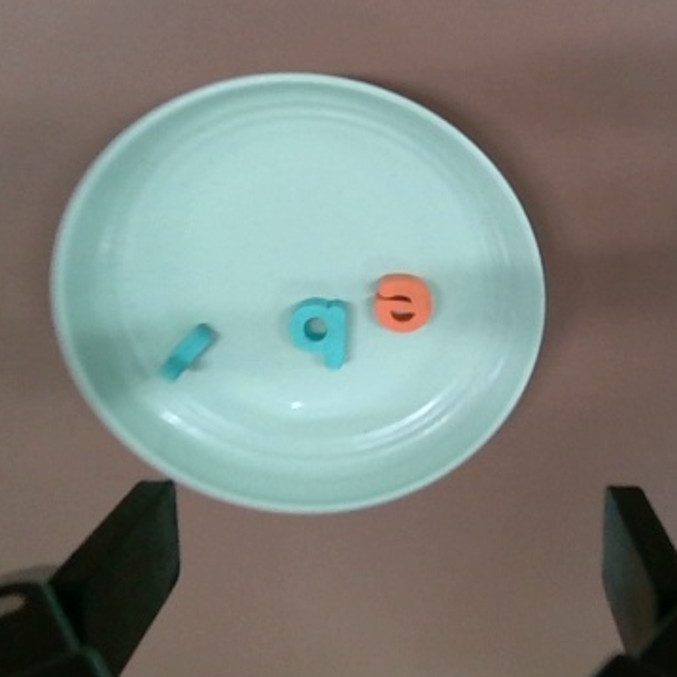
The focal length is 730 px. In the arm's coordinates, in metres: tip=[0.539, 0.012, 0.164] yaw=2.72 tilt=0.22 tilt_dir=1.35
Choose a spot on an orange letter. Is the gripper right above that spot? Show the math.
Orange letter: at (405, 299)
Going straight down, the gripper lands at: (399, 253)
Gap right in the picture ≈ 0.003 m
Gap up in the picture ≈ -0.021 m
Picture right, in the arm's axes = (cos(yaw), sin(yaw)) = (cos(2.72), sin(2.72)) = (-0.912, 0.409)
Picture up, in the arm's axes = (-sin(yaw), cos(yaw)) = (-0.409, -0.912)
Move = gap right · picture right + gap up · picture up = 0.003 · (-0.912, 0.409) + (-0.021) · (-0.409, -0.912) = (0.006, 0.020) m
Goal = tip + move = (0.539, 0.012) + (0.006, 0.020) = (0.545, 0.032) m
Distance to move = √(0.006² + 0.020²) = 0.021 m
Lined up (within 0.02 m)? 0.021 ≥ 0.02, so no
